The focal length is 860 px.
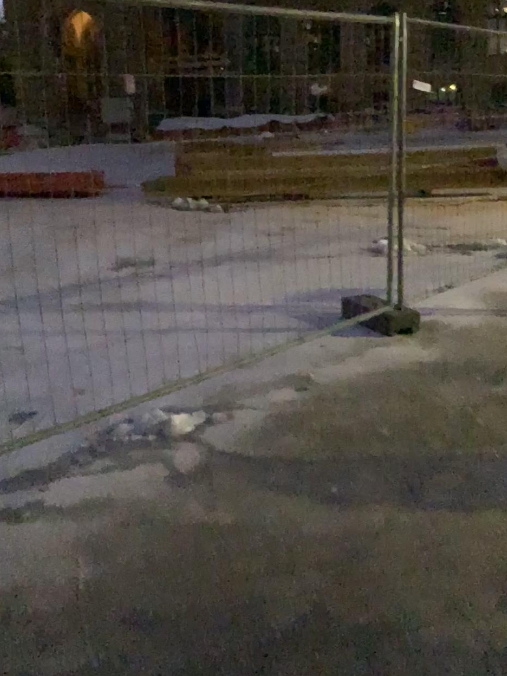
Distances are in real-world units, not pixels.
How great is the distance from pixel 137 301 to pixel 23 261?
0.63 m

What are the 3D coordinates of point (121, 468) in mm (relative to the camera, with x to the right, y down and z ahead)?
(-558, 549, 3660)

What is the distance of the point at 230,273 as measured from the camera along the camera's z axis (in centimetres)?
441

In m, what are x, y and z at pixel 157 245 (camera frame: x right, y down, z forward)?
(-0.45, -0.43, 4.04)

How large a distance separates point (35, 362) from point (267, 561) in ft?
4.58

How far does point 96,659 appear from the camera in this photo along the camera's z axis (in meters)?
2.42

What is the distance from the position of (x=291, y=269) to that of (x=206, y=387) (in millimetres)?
794

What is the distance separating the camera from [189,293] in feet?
14.0

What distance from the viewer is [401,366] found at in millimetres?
4733

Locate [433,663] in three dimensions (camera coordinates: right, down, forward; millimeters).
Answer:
(487, 880, 2339)

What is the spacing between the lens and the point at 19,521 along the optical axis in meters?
3.24

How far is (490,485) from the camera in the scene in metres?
3.39

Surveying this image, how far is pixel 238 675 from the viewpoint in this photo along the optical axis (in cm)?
233

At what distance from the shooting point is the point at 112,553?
2.98 meters

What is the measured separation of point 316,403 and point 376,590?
1.66 meters

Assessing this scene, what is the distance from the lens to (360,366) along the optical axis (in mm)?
4743
